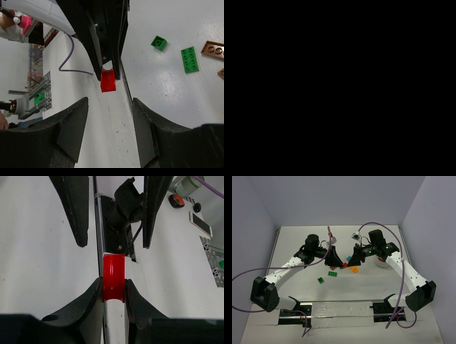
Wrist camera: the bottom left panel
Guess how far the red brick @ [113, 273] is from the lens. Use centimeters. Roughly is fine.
Roughly 14 cm

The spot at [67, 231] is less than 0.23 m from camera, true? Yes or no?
No

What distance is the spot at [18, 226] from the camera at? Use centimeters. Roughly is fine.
Roughly 41 cm

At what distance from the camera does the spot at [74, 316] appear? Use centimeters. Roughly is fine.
Roughly 8 cm

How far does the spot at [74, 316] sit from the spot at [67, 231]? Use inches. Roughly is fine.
Roughly 16 in

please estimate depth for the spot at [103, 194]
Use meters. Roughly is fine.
Roughly 0.59 m

